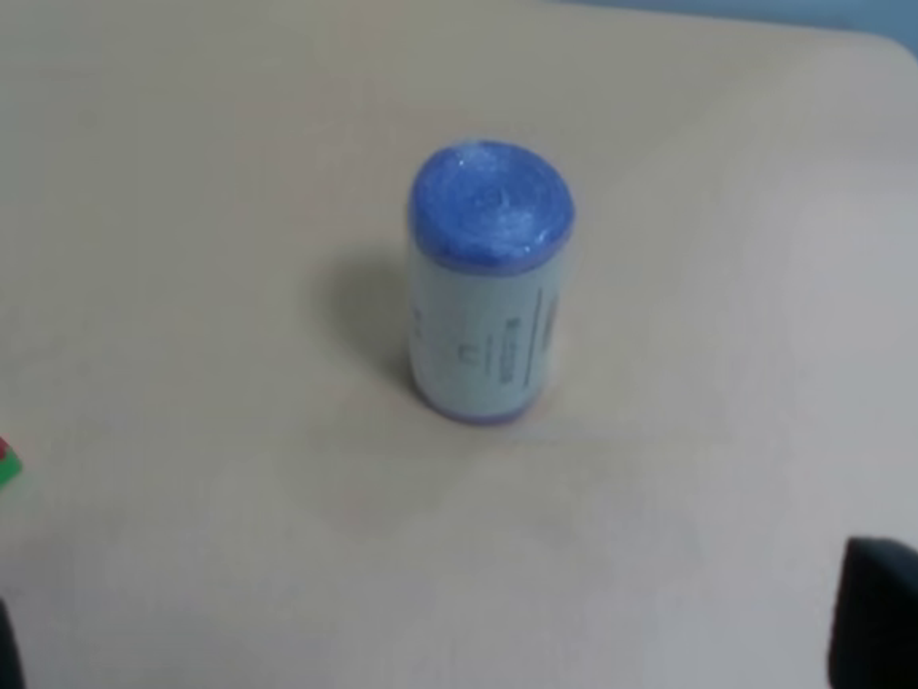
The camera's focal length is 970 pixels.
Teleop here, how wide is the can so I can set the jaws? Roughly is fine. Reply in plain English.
The width across the can works out to 58 mm.

